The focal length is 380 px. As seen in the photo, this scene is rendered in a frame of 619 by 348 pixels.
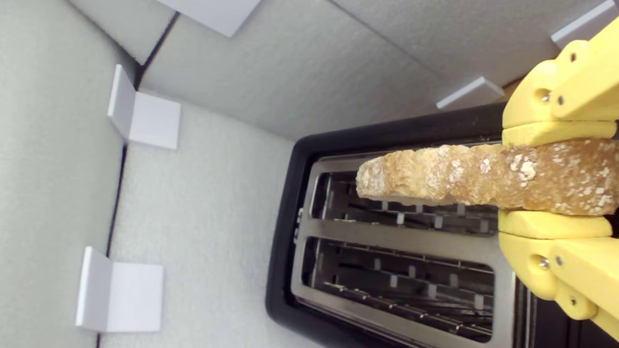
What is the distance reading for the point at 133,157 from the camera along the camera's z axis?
507mm

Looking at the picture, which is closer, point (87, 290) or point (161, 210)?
point (87, 290)

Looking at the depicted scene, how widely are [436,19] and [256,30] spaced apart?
217mm

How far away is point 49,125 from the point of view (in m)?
0.380

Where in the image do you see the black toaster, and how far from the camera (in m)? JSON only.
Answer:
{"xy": [286, 279], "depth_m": 0.527}

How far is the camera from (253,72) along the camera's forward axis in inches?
21.28

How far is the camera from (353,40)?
496 mm

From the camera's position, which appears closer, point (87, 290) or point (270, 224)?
point (87, 290)

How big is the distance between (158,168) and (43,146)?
0.165 metres

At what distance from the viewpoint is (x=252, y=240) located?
57.5 cm

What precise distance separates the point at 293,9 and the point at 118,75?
0.242 meters

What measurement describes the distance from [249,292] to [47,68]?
0.362 m

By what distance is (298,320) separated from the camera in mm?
484

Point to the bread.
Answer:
(461, 173)

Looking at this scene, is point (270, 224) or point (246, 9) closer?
point (246, 9)

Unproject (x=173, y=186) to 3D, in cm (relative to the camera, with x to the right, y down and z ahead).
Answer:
(-18.8, 1.7, 52.8)

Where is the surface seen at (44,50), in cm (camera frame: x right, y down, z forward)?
(-27.1, -12.6, 38.9)

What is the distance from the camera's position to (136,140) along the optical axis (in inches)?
20.25

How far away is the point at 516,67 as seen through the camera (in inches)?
22.04
